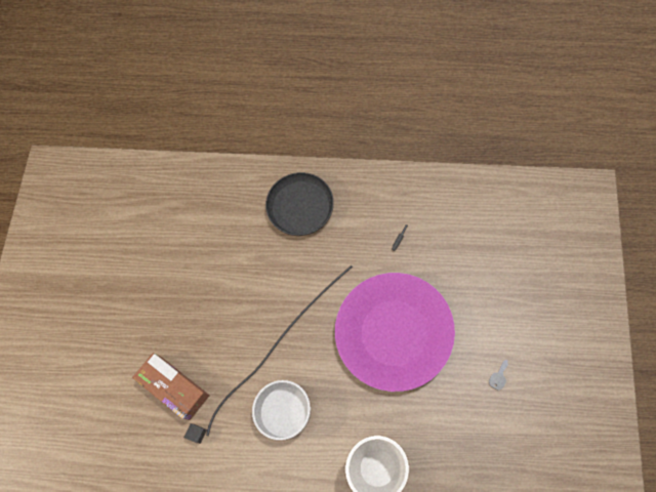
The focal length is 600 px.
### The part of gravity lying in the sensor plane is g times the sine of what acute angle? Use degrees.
20 deg

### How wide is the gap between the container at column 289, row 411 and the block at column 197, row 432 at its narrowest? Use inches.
3in

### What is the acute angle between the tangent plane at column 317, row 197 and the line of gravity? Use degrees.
90 deg

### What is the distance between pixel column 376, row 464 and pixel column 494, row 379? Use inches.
8in

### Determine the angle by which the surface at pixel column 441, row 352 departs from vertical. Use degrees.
58 deg

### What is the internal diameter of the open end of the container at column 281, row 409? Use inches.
3in

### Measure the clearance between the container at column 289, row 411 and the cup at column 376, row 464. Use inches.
3in

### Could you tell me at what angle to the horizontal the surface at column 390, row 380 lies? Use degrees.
32 deg

